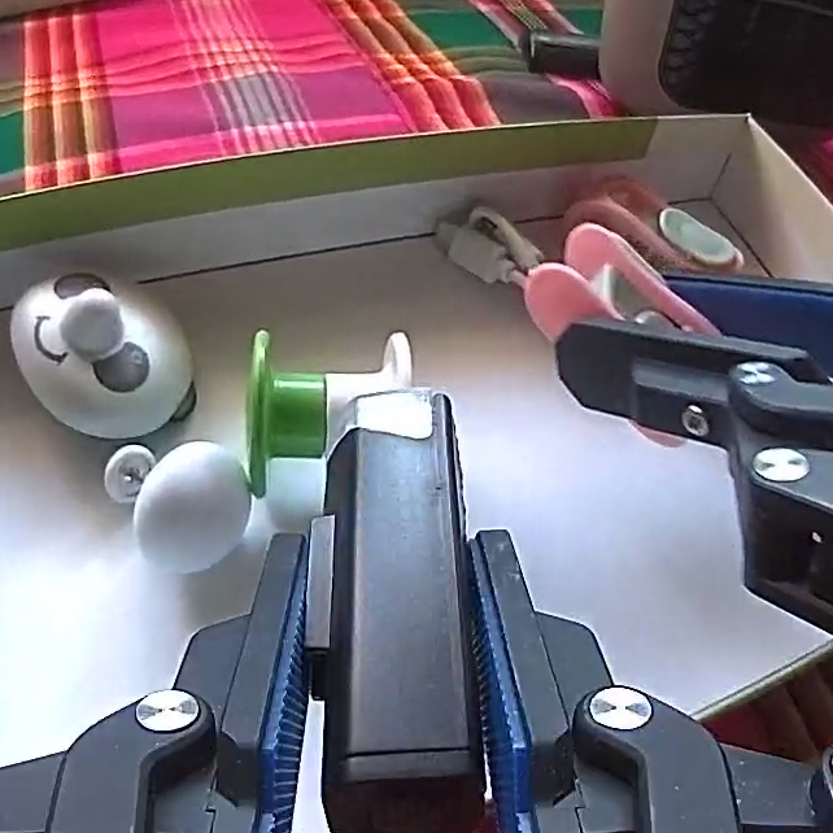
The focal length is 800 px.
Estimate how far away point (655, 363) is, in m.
0.134
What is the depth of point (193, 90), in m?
0.261
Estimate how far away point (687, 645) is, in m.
0.151
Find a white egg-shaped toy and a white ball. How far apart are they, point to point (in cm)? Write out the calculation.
White egg-shaped toy: at (101, 352), depth ≈ 15.8 cm
White ball: at (195, 498), depth ≈ 13.9 cm
Difference across the image ≈ 3.6 cm
Depth difference = 15.8 - 13.9 = 1.9 cm
Straight-line distance = sqrt(difference across the image^2 + depth difference^2) = sqrt(3.6^2 + 1.9^2) = 4.1 cm
